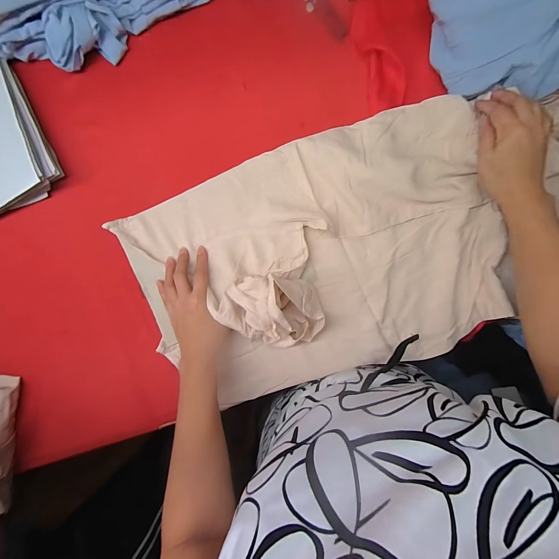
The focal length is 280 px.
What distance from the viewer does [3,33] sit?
37.0cm

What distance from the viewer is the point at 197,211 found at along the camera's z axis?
42.1 cm

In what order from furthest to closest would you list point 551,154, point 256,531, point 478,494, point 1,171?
point 1,171 → point 551,154 → point 256,531 → point 478,494

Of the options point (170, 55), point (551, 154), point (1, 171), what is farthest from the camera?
point (1, 171)

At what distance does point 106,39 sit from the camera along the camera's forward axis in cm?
39.5

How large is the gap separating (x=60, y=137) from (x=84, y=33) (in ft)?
0.471

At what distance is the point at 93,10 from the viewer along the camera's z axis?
0.373 metres

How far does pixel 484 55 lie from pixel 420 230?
224 millimetres

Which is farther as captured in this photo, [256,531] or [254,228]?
[254,228]

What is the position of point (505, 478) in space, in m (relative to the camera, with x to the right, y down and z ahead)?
(0.145, 0.128, 0.180)

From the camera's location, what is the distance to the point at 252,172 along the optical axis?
1.325 ft

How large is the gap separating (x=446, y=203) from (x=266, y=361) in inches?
13.61

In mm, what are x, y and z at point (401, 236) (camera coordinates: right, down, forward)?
(178, -62, 409)

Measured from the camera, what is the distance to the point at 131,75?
0.420m

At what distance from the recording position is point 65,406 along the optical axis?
0.446m

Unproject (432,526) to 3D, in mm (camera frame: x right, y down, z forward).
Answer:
(92, 149, 169)

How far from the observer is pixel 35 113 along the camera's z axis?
0.416 meters

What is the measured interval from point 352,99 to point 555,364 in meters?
0.411

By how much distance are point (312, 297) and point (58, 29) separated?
497 mm

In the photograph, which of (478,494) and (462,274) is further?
(462,274)

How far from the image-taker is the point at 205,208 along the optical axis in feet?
1.373

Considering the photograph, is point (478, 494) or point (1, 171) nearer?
point (478, 494)

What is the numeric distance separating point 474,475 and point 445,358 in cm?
68.6
